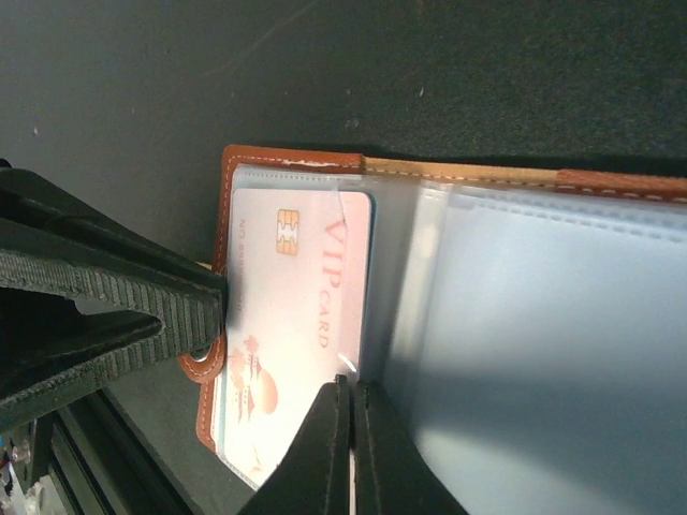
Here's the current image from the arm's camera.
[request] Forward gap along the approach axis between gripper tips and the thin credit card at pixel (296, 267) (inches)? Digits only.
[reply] 0.9
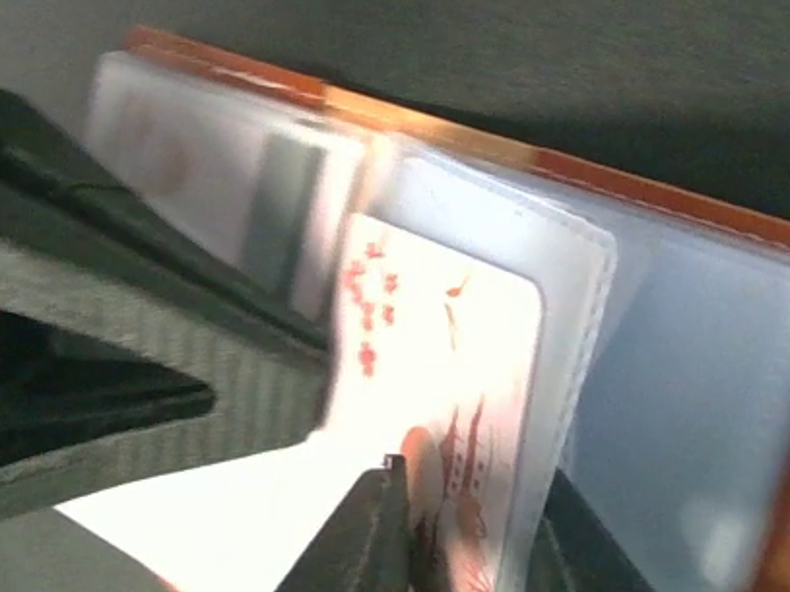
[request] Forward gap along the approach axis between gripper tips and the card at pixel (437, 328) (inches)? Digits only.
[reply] 0.8
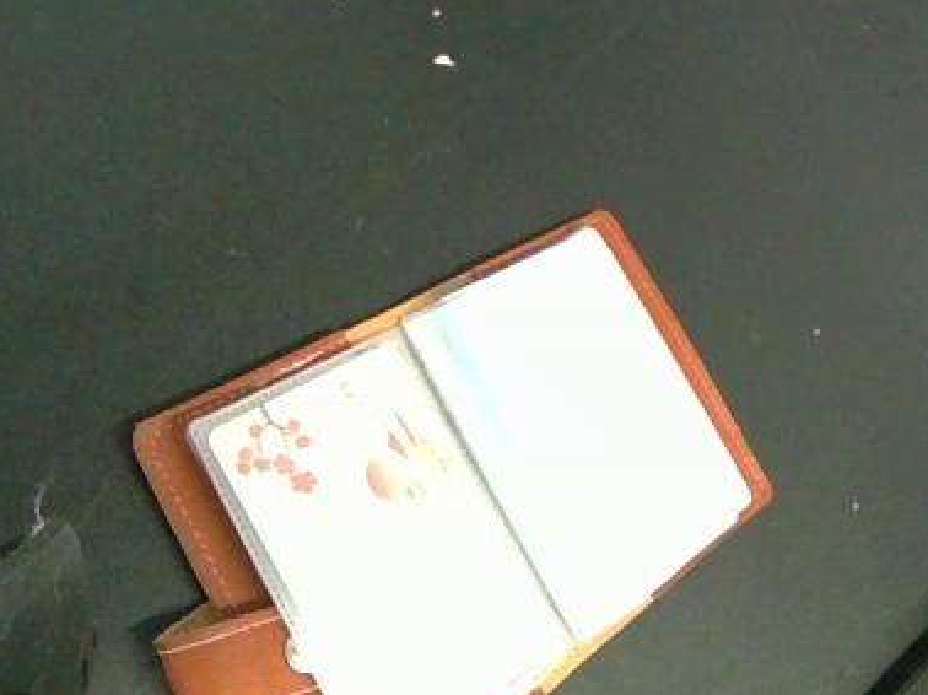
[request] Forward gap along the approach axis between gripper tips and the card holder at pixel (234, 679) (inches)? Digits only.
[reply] 2.6
